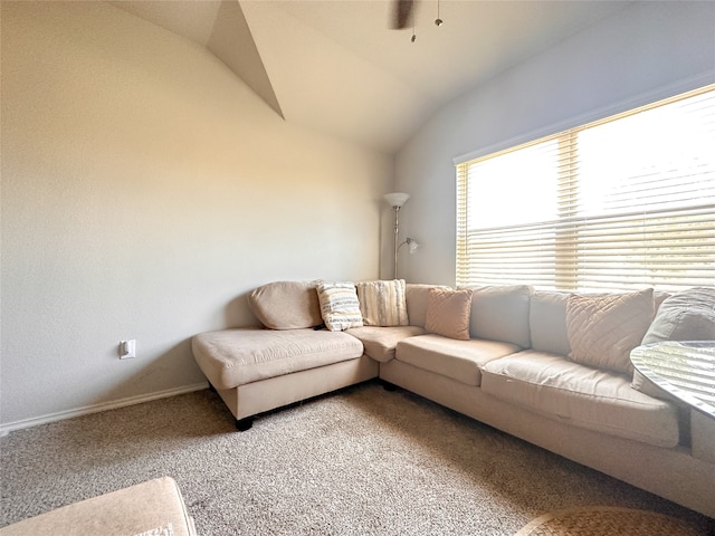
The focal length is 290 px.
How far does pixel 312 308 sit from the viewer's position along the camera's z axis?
2.71m

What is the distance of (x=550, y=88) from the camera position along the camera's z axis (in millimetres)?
2320

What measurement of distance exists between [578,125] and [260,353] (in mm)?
2818

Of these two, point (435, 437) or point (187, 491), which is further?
point (435, 437)

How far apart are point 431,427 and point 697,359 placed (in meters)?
1.28

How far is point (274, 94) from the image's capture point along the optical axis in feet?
8.40

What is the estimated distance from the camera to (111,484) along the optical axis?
1.33 m

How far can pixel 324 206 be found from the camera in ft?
10.3

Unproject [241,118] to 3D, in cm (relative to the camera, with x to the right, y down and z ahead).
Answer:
(-104, -135, 260)

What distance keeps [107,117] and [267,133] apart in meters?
1.18

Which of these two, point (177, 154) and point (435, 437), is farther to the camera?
point (177, 154)

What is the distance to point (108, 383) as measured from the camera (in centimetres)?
203

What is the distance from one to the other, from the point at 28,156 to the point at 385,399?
287 cm

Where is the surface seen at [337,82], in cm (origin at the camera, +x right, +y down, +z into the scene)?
(-18, -172, 267)

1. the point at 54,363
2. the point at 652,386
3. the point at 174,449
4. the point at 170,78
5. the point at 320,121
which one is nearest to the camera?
the point at 652,386

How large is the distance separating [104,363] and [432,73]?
11.7 feet

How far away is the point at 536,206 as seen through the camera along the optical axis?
8.06 ft

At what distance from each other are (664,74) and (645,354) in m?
1.91

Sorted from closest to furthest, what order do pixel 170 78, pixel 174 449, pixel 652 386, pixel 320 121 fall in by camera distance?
pixel 652 386 → pixel 174 449 → pixel 170 78 → pixel 320 121

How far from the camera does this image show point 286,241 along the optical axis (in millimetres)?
2875

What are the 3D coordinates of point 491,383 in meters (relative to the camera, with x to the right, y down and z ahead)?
(0.76, 0.66, 1.64)

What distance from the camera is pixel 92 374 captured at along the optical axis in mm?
1978

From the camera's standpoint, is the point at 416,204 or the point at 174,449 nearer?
the point at 174,449
